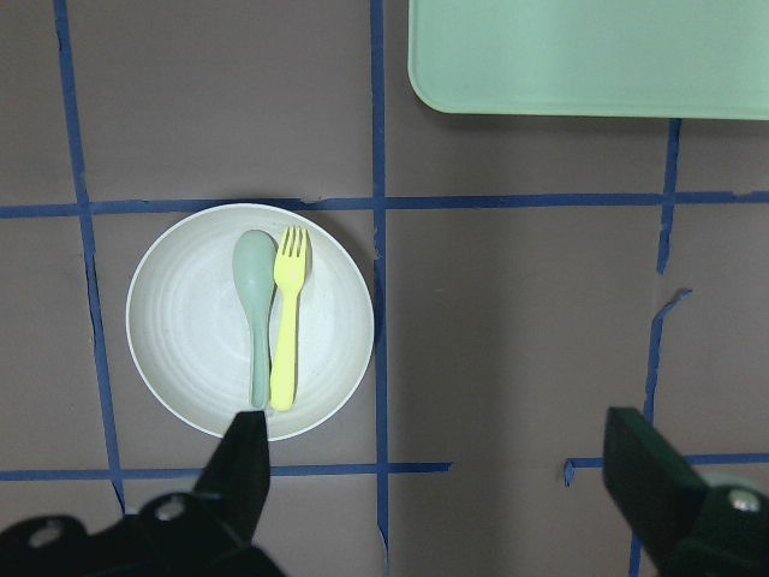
Suppose you drive the end effector forward by 20 cm. Would you still come up short of the fork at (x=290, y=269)? Answer yes or no. Answer: yes
Q: lateral offset of the fork from the end effector's fingertips. Answer: 10.1 cm left
how much do we shift the wrist sideways to center the fingers on the plate at (x=185, y=319) Answer: 19.5 cm left
Along the approach direction, how far is the plate at (x=185, y=319) past the fingertips? Answer: 30.7 cm
